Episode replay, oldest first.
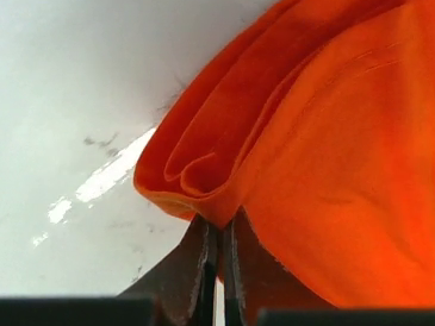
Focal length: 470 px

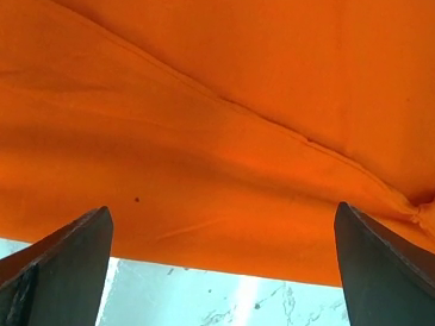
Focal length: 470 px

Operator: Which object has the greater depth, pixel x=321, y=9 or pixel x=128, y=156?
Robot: Pixel x=321, y=9.
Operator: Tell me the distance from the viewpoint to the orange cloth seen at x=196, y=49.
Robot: 28.9 centimeters.
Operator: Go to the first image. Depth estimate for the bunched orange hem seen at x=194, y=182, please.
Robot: 15.7 centimeters.
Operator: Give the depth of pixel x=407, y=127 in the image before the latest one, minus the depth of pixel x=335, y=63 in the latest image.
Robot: -14.5 centimeters.
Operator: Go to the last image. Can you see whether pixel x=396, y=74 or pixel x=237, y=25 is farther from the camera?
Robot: Pixel x=396, y=74.
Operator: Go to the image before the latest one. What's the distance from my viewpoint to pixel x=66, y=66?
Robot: 16.1 centimeters.
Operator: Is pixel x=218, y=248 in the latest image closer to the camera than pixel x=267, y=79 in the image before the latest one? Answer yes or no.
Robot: No.
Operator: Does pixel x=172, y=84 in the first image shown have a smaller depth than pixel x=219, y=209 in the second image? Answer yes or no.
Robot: Yes.
